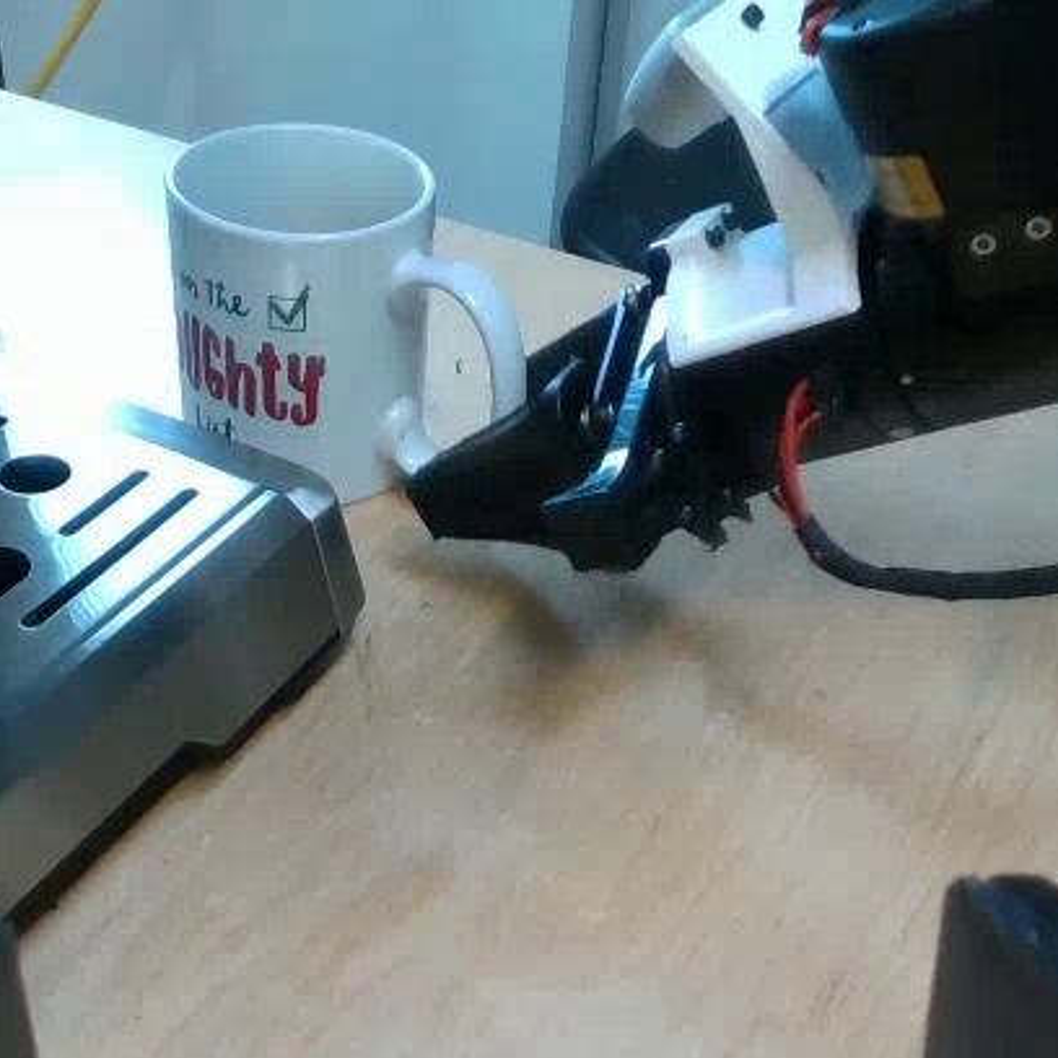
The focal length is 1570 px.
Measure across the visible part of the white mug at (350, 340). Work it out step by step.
True size ≈ 11.7 cm
Opposite edges: (334, 127), (362, 497)
Size in pixels = √((362 − 334)² + (497 − 127)²) = 371 px
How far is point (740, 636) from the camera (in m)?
0.464
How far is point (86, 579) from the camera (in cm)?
37.7
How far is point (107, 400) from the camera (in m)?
0.444
